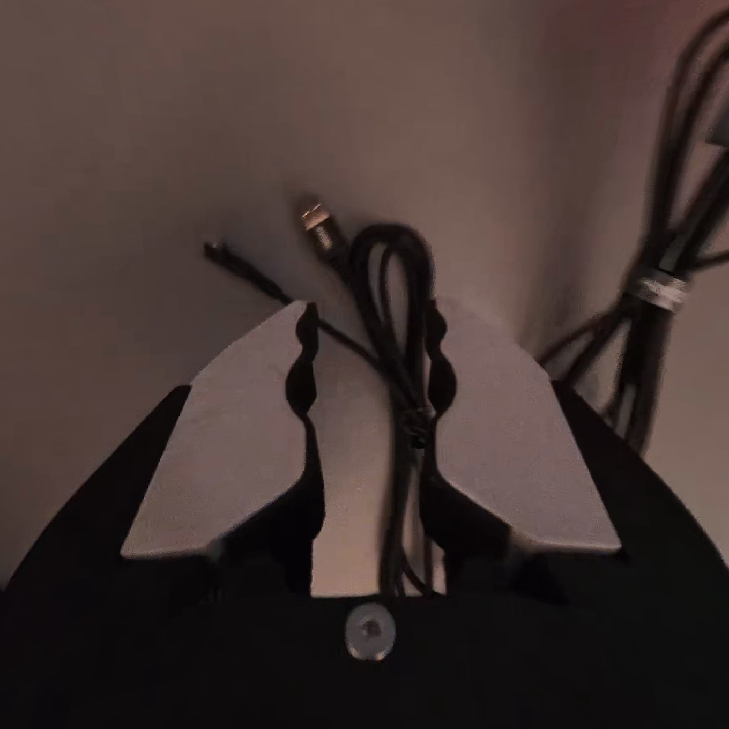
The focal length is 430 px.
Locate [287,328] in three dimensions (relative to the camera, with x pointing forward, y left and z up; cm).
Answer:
(11.3, 2.0, 1.0)

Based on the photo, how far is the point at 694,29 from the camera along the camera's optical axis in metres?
0.220

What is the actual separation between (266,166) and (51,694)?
0.654 feet

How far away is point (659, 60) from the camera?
0.218 m

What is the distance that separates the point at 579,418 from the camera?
0.086 meters

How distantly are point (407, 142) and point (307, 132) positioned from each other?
0.049 meters

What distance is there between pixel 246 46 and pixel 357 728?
9.83 inches

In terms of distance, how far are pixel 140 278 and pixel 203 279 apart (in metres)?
0.028

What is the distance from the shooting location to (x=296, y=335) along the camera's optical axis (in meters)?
0.111

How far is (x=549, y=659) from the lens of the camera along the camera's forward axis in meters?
0.050

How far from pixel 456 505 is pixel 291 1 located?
9.58 inches

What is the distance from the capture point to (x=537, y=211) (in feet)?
0.707

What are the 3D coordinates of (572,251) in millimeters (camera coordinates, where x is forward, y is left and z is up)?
(218, -109, 60)

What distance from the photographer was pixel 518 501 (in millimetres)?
71

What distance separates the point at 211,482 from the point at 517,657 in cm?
5.1

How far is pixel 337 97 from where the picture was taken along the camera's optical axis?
0.203 meters

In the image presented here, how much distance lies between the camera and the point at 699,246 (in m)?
0.146

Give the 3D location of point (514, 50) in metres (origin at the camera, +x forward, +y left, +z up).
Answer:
(0.211, -0.079, 0.165)
